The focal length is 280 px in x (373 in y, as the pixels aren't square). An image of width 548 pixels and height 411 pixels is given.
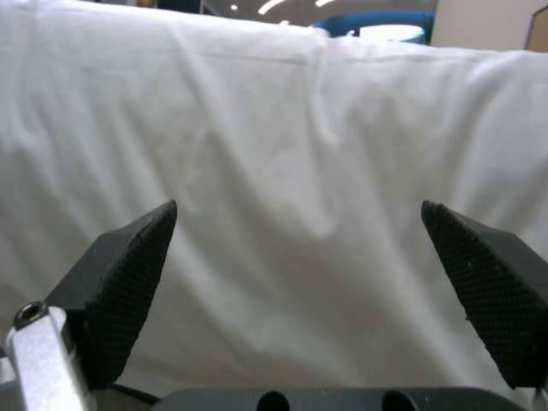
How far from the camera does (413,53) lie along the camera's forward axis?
225 mm

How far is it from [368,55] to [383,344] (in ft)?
0.571

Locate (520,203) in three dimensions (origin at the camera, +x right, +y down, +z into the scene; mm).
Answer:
(176, -1, 199)

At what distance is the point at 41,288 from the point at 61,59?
0.536ft

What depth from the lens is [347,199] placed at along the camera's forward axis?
22.0cm

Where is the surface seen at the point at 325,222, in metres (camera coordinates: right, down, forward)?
(0.039, 0.010, 0.220)

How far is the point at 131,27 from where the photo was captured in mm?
261

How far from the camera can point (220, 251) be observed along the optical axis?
235 mm

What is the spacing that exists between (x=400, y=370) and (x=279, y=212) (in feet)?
0.424

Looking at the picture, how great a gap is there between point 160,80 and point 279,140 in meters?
0.116

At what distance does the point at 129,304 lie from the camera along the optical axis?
83mm

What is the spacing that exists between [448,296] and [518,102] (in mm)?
119

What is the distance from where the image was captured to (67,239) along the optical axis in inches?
9.88

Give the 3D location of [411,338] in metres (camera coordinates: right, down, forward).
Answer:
(0.103, 0.075, 0.209)

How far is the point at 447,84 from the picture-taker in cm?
21.6

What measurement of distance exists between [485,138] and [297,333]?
18.1cm

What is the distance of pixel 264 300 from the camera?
229 millimetres

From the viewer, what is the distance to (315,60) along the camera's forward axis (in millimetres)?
239
